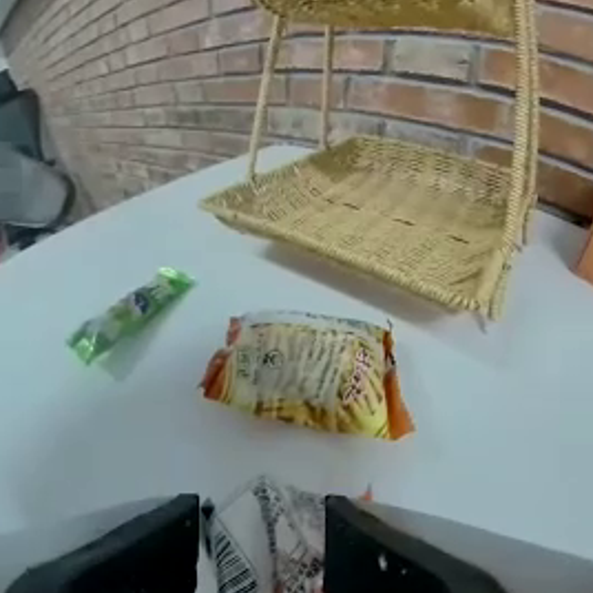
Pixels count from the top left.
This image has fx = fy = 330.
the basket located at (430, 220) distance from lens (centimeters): 28
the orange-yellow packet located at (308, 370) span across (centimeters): 5
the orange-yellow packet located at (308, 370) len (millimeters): 86
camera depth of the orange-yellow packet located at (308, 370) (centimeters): 15
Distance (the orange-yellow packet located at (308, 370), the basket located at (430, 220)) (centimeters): 22
